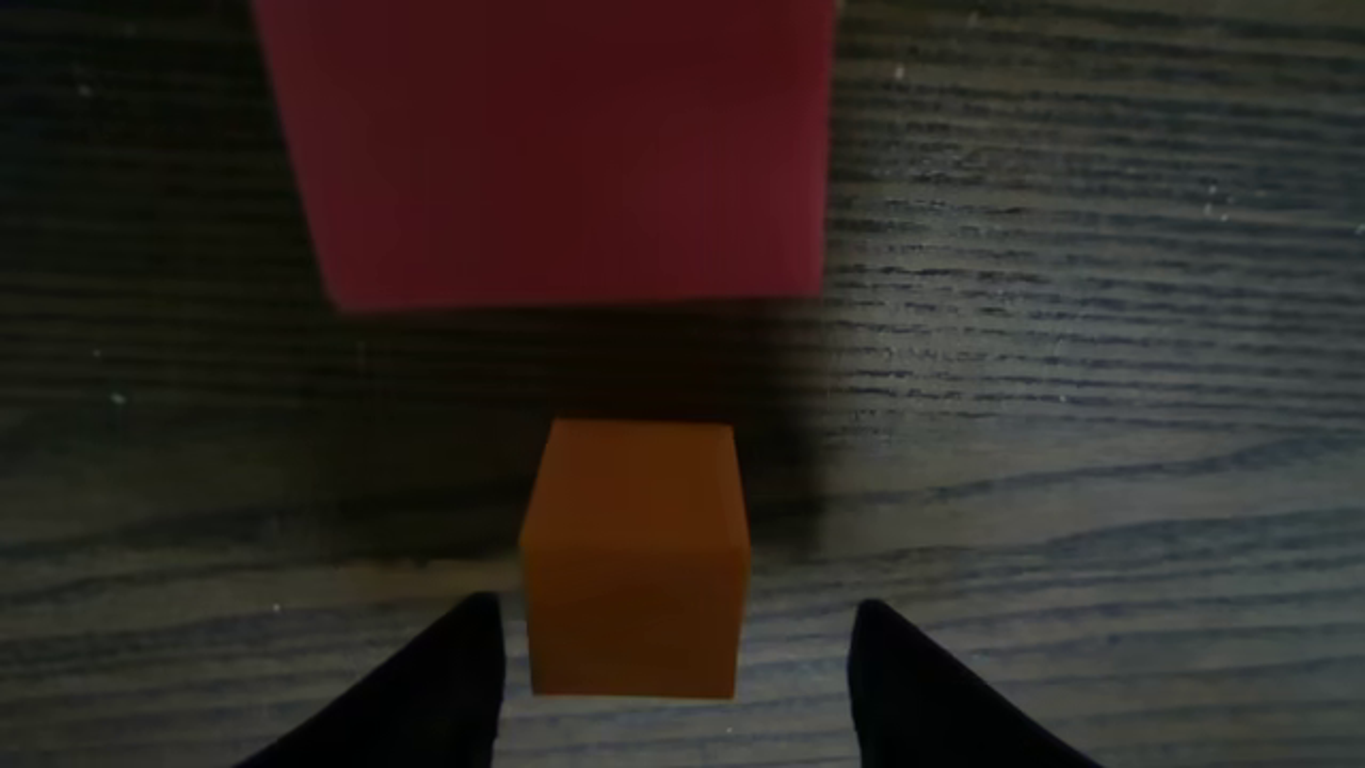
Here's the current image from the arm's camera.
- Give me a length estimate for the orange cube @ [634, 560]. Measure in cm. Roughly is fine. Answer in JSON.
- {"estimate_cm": 3}
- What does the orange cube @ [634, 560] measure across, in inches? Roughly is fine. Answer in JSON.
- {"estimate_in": 1}
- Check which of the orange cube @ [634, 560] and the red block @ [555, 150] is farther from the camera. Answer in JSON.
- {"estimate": "orange cube"}
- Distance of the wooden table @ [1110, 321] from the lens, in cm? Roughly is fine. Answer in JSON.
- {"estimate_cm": 9}
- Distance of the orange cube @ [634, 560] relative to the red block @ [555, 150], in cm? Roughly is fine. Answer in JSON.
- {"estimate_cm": 4}
